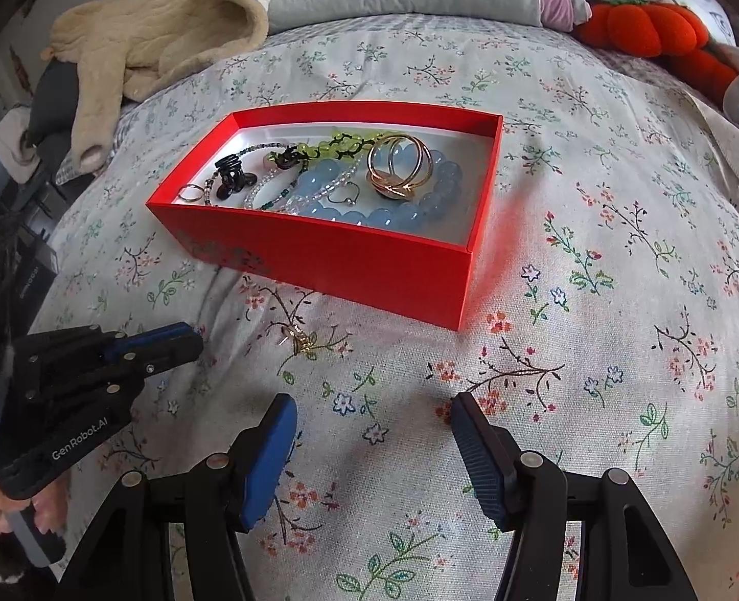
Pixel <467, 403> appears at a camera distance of 10.3 cm.
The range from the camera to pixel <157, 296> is 18.7 cm.
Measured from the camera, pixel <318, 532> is 9.9 cm away.
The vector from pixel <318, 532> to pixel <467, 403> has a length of 7.8 cm.
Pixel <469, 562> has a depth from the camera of 8.4 cm.
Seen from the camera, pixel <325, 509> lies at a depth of 10.4 cm.
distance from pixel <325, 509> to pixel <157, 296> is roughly 17.9 cm
